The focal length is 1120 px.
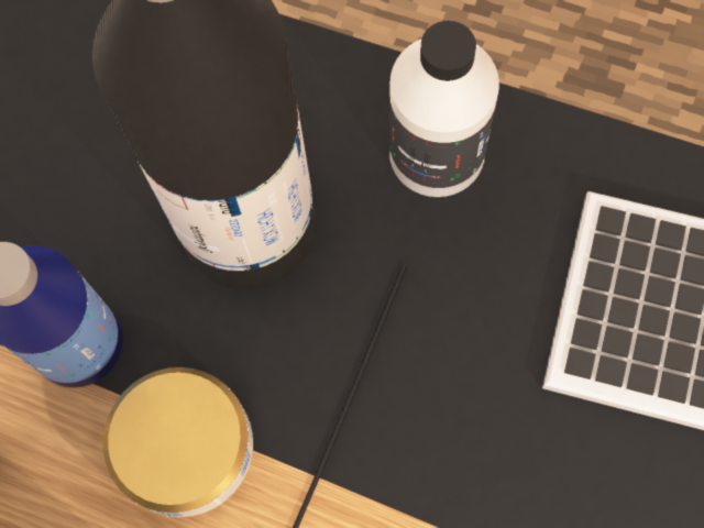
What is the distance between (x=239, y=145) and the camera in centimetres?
51.7

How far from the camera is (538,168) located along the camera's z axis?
0.735 metres

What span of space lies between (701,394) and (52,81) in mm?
469

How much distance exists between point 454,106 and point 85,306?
233mm

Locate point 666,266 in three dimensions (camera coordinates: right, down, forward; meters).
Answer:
(0.194, 0.002, 0.694)

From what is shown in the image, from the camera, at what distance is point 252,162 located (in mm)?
540

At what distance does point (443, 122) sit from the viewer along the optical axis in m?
0.632

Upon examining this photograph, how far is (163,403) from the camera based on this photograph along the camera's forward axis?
2.155 feet

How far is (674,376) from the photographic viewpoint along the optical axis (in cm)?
67.2

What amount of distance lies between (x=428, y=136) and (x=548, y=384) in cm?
16.7

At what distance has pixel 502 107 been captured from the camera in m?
0.749

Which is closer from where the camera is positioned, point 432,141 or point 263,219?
point 263,219

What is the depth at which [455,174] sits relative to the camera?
27.49 inches

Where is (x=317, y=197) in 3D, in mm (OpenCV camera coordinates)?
(-23, -43, 733)

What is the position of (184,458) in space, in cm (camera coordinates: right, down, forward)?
(-9.7, 11.2, 64.7)

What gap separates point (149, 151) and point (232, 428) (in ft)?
0.648

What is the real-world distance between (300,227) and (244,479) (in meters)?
0.156

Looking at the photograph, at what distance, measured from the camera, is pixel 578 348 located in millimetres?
682

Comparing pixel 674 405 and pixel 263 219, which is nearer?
pixel 263 219

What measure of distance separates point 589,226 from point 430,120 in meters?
0.140
